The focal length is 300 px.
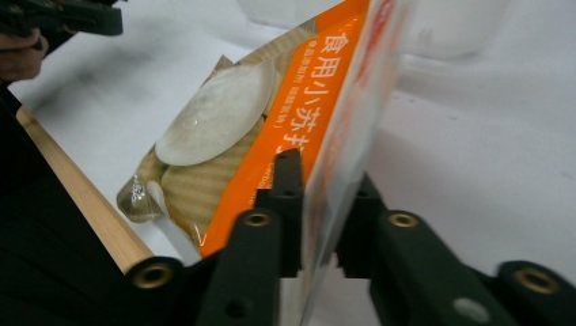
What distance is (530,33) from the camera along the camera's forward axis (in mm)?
176

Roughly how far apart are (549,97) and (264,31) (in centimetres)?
21.2

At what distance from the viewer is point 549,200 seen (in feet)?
0.420

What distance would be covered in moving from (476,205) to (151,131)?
230mm

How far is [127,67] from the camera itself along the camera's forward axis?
31.5cm

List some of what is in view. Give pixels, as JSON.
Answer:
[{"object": "bag", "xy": [284, 129]}]

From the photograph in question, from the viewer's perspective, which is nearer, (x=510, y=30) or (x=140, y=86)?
(x=510, y=30)

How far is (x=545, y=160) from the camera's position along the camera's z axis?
0.137 metres

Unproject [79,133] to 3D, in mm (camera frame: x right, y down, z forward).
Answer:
(-194, -27, 274)

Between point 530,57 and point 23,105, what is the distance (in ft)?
1.582

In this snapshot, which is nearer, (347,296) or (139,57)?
(347,296)

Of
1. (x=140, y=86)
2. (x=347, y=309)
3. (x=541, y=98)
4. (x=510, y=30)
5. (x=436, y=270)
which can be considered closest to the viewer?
(x=436, y=270)

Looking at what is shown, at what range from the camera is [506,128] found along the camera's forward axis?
15.0cm

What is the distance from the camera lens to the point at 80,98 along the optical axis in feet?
1.013

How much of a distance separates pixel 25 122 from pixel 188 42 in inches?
8.02

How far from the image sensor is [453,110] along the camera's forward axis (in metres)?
0.165

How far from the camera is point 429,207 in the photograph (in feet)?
0.467

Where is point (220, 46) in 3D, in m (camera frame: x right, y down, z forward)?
(-0.063, -0.109, 0.277)
